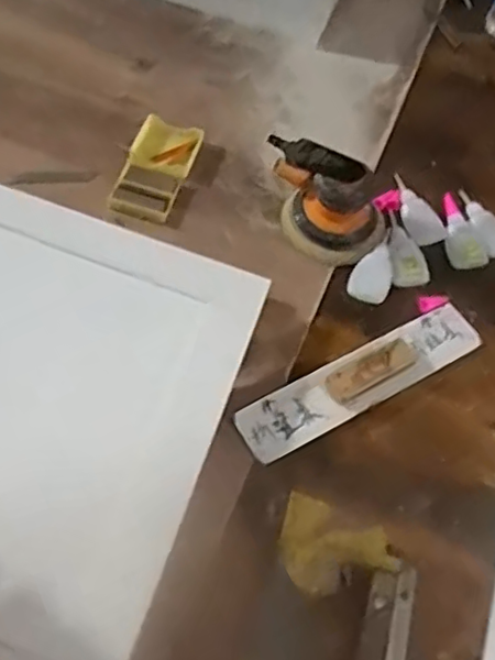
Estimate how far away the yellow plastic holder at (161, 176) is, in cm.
82.1
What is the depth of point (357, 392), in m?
0.658
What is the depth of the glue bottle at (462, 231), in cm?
79.1
